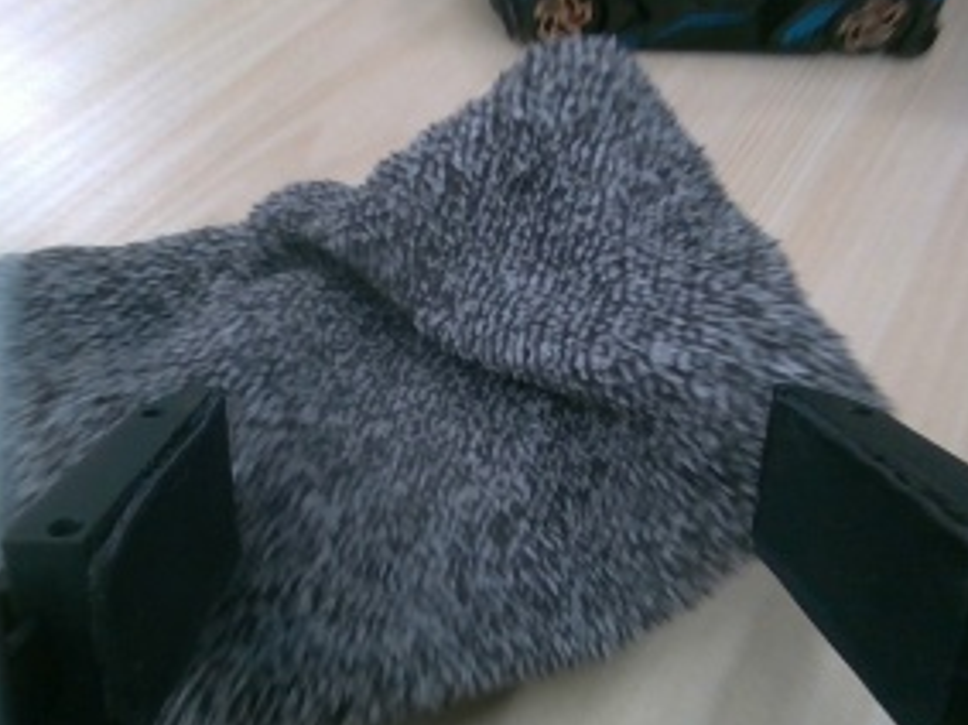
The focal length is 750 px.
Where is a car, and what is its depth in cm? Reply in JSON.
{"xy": [668, 11], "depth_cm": 21.4}
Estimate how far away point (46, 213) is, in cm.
18.9
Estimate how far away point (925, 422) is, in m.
0.161
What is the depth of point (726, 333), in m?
0.098
